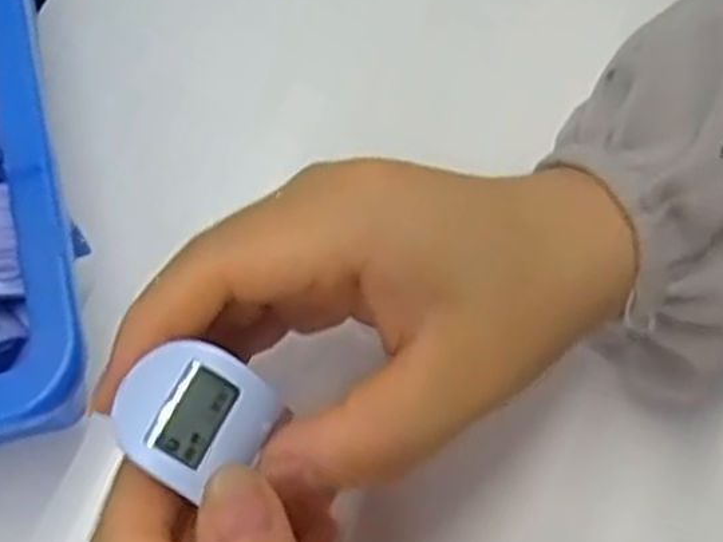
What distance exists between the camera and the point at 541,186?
0.846 ft

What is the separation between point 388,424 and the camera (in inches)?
8.72

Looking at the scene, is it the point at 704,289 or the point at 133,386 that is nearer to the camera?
the point at 133,386

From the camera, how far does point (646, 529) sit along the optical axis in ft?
0.951

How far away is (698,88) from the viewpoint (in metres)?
0.268

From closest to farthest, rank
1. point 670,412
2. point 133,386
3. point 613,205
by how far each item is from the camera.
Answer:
1. point 133,386
2. point 613,205
3. point 670,412

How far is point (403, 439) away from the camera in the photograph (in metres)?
0.222

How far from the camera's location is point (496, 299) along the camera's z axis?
9.24 inches

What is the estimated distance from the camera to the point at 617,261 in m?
0.255

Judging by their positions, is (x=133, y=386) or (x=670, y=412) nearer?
(x=133, y=386)

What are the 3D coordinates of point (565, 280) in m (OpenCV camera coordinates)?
(0.050, 0.002, 0.246)

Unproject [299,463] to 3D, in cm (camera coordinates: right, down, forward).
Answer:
(-1.4, 4.3, 22.2)

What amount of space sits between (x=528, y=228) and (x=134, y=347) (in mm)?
98

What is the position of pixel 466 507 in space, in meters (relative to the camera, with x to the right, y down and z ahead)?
(0.031, 0.069, 0.292)

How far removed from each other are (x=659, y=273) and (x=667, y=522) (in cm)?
8.1

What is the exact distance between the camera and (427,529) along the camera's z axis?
0.290 metres

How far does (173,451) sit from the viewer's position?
211 mm

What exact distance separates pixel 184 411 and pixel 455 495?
0.357 feet

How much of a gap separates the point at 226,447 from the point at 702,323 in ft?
0.431

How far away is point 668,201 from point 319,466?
11.0 centimetres

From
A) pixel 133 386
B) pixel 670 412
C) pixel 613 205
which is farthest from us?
pixel 670 412

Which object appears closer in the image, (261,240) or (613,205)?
(261,240)

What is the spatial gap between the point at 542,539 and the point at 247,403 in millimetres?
116
